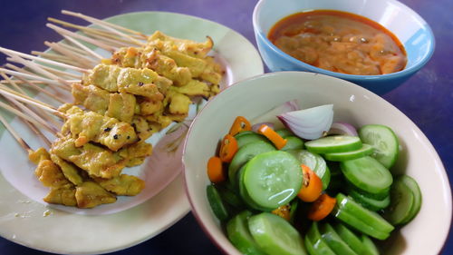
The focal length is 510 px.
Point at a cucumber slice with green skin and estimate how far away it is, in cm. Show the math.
Location: (333, 144)
Opposite edges: (305, 146), (361, 142)
Size in the image = √((361 - 305)² + (146 - 142)²) = 56 px
Actual size ≈ 3.5 cm
Distance from the camera = focal length · actual size / size in the image = 510 · 3.5 / 56 = 31.9 cm
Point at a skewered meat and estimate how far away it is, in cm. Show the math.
Location: (96, 128)
Opposite edges: (59, 109), (137, 140)
Size in the image = √((137 - 59)² + (140 - 109)²) = 84 px
Actual size ≈ 6.3 cm
Distance from the camera = focal length · actual size / size in the image = 510 · 6.3 / 84 = 38.2 cm
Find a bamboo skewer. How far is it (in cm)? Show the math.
Location: (103, 23)
Opposite edges: (62, 10), (147, 36)
Size in the image = √((147 - 62)² + (36 - 10)²) = 89 px
Actual size ≈ 8.7 cm
Distance from the camera = focal length · actual size / size in the image = 510 · 8.7 / 89 = 49.9 cm
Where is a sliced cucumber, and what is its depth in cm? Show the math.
Location: (273, 179)
Opposite edges: (246, 191), (300, 166)
Size in the image = √((300 - 246)² + (191 - 166)²) = 60 px
Actual size ≈ 3.5 cm
Distance from the camera = focal length · actual size / size in the image = 510 · 3.5 / 60 = 29.8 cm
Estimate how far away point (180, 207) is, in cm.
35.8
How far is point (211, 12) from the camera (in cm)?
57.1
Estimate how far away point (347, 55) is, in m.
0.405
